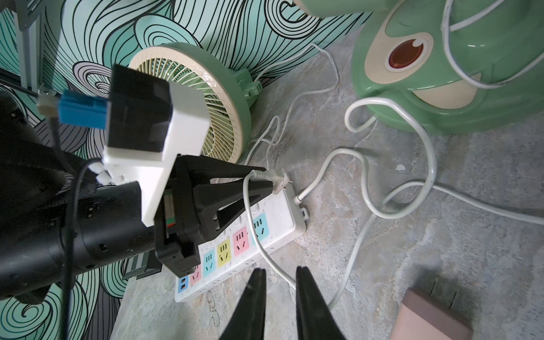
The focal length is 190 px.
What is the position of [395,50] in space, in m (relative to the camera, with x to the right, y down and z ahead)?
(0.143, -0.132, 0.230)

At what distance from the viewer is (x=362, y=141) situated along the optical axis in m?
0.265

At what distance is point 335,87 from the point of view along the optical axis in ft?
1.088

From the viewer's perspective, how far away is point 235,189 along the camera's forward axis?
0.626ft

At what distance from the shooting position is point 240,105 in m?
0.337

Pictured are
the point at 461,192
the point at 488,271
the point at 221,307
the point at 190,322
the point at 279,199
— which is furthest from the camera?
the point at 190,322

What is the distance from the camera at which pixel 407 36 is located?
22.2 centimetres

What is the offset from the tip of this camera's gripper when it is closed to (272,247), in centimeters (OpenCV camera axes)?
(-0.7, 5.8, 18.3)

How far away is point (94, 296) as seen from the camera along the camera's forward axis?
596mm

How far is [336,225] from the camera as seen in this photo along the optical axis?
0.822ft

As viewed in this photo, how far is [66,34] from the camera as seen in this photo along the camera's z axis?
0.420 m

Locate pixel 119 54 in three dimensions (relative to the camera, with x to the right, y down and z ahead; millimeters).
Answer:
(-376, -252, 453)

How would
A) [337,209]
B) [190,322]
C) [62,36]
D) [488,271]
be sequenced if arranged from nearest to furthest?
[488,271] → [337,209] → [190,322] → [62,36]

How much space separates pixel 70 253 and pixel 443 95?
1.146ft

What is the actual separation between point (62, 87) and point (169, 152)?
78.3cm

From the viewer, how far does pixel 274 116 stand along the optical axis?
0.408 meters

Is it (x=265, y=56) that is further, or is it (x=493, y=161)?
(x=265, y=56)

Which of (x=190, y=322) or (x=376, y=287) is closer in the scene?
(x=376, y=287)

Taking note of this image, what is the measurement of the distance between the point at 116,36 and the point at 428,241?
0.642 m

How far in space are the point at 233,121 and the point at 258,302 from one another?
0.292 metres

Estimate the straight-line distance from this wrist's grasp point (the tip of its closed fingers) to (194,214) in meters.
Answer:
0.096

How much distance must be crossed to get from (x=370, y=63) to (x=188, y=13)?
0.341 m

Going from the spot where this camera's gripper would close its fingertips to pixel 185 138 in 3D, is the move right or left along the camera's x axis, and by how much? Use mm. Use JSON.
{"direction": "left", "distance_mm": 54}

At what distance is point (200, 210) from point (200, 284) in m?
0.238

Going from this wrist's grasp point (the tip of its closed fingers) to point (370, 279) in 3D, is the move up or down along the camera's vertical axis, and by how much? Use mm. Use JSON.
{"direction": "down", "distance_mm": 62}

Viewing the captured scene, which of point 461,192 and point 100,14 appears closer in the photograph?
point 461,192

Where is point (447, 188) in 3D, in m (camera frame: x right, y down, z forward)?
(0.169, 0.020, 0.189)
